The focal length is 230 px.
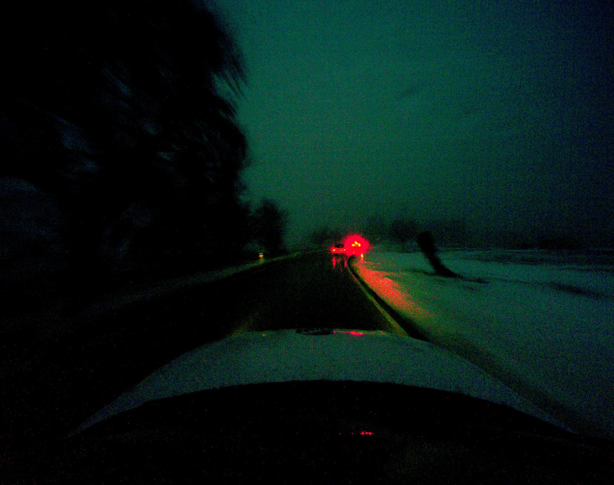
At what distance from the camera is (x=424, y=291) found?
655 cm

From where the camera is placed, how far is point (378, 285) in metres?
7.94

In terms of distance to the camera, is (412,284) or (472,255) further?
(472,255)

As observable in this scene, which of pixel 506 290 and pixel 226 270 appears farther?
pixel 226 270

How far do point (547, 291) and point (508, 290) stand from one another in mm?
908

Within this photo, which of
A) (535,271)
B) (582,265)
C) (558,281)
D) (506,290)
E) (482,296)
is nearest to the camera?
(482,296)

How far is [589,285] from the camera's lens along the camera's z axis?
24.8ft

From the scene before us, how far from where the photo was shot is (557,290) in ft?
22.2

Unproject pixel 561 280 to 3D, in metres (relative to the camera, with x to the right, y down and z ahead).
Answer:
(8.93, 1.41, 8.22)

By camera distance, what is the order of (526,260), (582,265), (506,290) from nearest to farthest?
(506,290) < (582,265) < (526,260)

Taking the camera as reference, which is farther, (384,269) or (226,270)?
(226,270)

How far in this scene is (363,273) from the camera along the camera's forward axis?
1099cm

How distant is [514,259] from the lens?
1661cm

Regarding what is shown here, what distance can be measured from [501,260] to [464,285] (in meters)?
10.7

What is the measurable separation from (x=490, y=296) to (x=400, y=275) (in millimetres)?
3415

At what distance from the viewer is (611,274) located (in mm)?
9282

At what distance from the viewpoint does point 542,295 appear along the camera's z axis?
248 inches

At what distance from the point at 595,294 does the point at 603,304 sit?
127 cm

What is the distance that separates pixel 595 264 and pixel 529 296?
37.5 feet

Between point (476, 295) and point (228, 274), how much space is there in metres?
9.90

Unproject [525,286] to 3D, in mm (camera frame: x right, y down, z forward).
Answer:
(6889, 1457, 7394)

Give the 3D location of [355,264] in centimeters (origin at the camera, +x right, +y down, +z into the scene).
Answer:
(310, 158, 1610)

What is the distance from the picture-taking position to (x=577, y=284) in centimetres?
758
